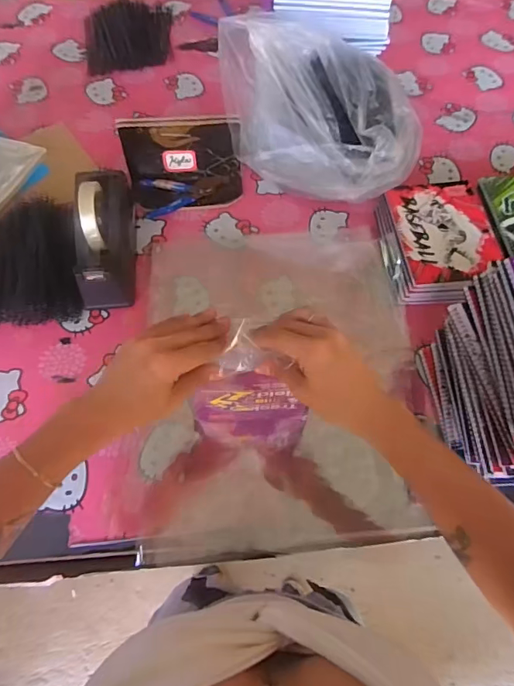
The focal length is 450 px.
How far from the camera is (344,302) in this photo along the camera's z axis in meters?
0.835

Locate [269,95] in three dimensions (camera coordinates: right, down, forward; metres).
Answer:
(0.020, -0.390, 0.717)

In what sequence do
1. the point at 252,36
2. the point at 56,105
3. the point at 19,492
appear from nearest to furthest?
1. the point at 19,492
2. the point at 252,36
3. the point at 56,105

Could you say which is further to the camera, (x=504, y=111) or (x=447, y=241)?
(x=504, y=111)

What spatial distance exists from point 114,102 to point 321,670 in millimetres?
1016

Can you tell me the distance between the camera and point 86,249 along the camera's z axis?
66.7 cm

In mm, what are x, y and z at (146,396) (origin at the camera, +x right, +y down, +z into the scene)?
(-95, 46, 392)

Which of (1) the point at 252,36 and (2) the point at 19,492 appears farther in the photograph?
(1) the point at 252,36

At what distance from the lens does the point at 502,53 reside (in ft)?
3.418

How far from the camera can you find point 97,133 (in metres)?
0.896

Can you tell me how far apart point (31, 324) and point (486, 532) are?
2.104 feet

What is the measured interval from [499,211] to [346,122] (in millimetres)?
293

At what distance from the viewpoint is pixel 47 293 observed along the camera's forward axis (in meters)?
0.686

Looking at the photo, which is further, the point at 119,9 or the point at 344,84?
the point at 119,9

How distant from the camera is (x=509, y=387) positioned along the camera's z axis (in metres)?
0.486

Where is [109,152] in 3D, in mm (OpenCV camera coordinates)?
(-281, -362, 865)

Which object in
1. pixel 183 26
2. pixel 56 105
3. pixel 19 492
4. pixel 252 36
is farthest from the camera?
pixel 183 26

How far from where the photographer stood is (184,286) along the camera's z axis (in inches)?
28.74

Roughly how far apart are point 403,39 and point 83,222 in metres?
0.902

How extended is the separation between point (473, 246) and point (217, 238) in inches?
16.25

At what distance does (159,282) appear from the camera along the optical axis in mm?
739

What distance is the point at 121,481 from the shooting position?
0.601m

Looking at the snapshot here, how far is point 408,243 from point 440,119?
1.314ft
